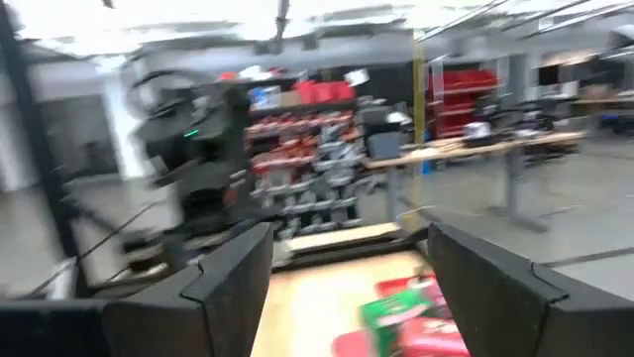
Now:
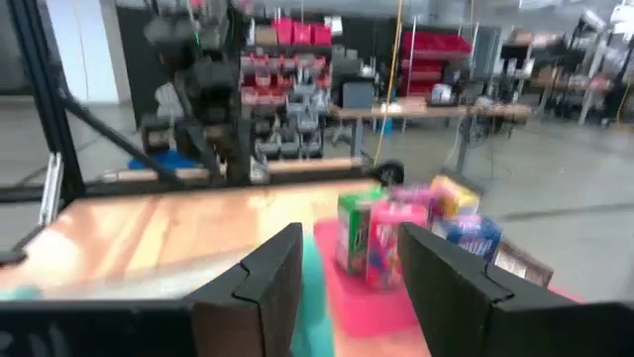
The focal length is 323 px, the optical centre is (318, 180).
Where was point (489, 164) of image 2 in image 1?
[545, 196]
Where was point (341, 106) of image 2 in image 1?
[371, 158]
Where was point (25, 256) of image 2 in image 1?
out of view
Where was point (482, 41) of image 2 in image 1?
[512, 69]
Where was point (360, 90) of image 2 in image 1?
[388, 140]
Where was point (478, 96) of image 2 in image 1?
[518, 127]
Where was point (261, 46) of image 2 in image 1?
[285, 109]
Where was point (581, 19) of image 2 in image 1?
[615, 32]
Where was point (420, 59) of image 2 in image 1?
[449, 98]
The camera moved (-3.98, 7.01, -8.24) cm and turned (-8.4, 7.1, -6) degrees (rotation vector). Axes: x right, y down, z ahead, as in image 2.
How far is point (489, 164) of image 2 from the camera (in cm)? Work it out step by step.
Match in image 1: (545, 196)
Lens distortion: small
Corrected for the turn = (545, 196) rotated by (8.4, -7.1, 6) degrees = (489, 169)
Parallax in y = 169 - 164 = 5 px, too small to triangulate
Depth by eye ≈ 357.8 cm
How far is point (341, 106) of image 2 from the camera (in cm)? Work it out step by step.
Match in image 1: (371, 158)
Lens distortion: small
Corrected for the turn = (371, 158) rotated by (8.4, -7.1, 6) degrees = (336, 114)
Parallax in y = 114 - 106 = 8 px, too small to triangulate
Depth by eye ≈ 238.4 cm
